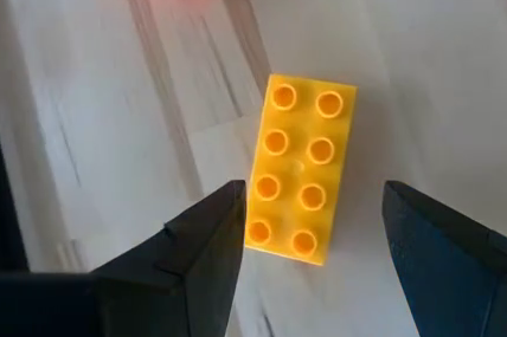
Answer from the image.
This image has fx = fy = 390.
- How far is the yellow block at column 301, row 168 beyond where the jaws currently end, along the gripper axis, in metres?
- About 0.026 metres along the axis.
